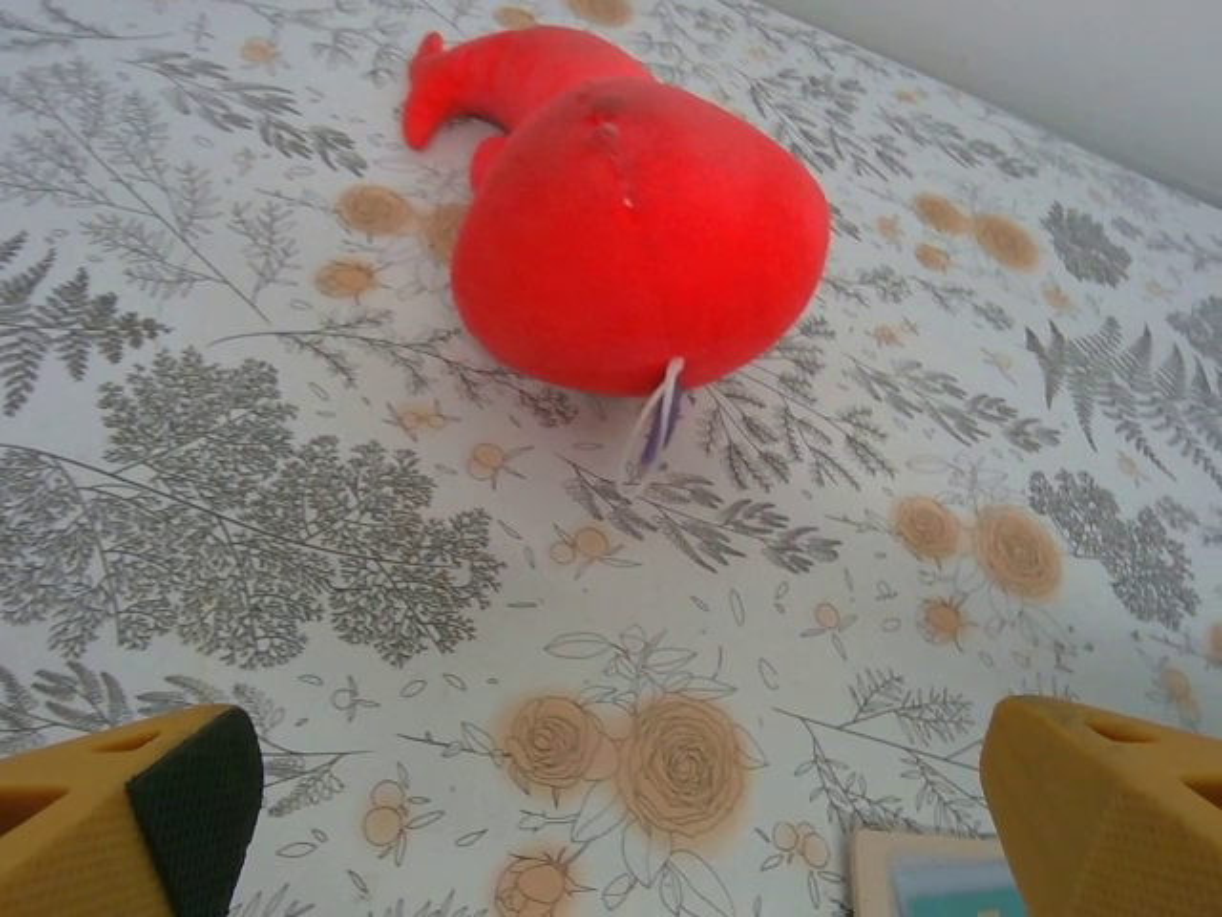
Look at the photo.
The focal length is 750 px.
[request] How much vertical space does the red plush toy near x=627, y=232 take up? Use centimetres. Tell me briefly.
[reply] It stands 10.0 centimetres high.
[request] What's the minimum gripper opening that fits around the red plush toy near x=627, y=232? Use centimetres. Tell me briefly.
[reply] 10.2 centimetres or so.
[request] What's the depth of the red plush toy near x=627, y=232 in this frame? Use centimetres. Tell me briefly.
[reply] Estimated at 21.5 centimetres.
